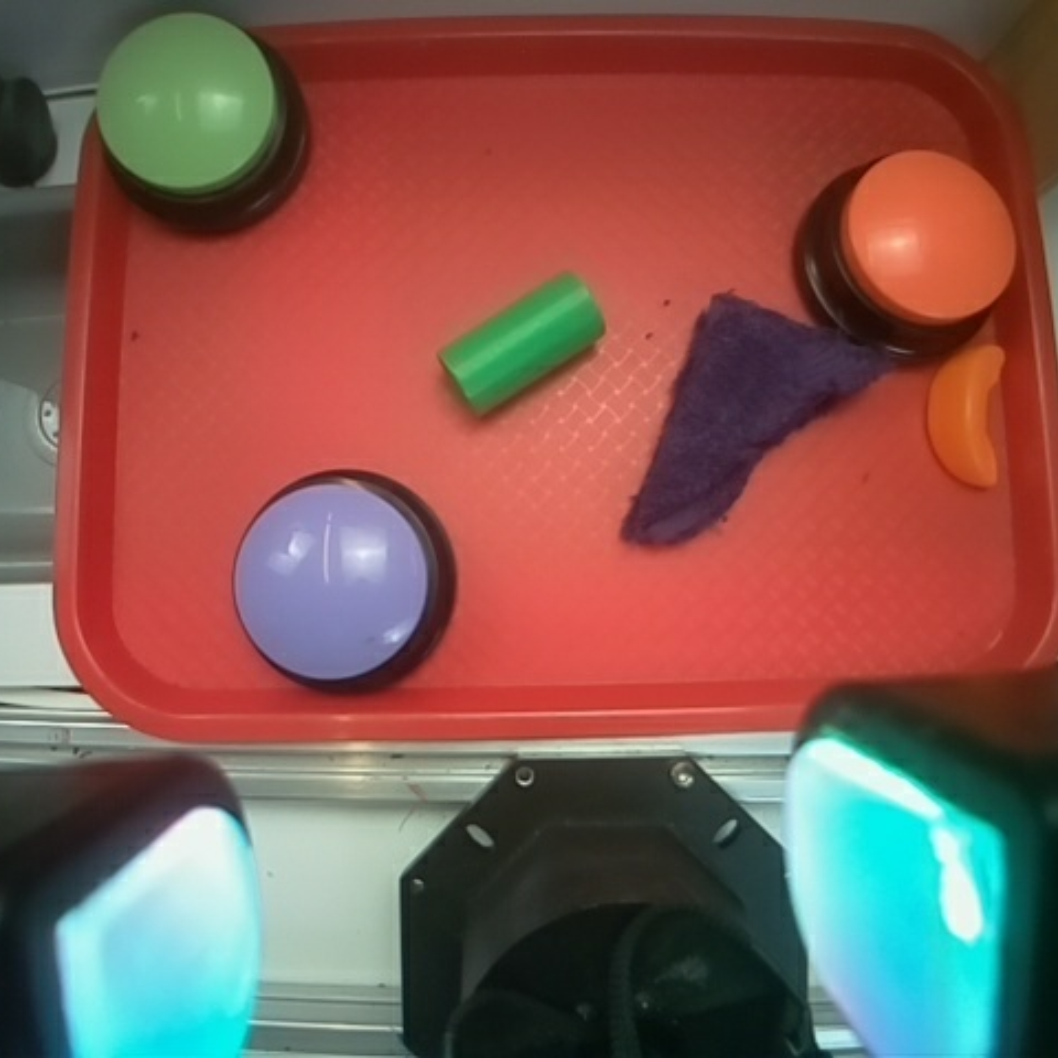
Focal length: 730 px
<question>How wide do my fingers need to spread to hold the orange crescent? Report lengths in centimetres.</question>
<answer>2.9</answer>
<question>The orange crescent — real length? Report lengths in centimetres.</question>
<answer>6.2</answer>
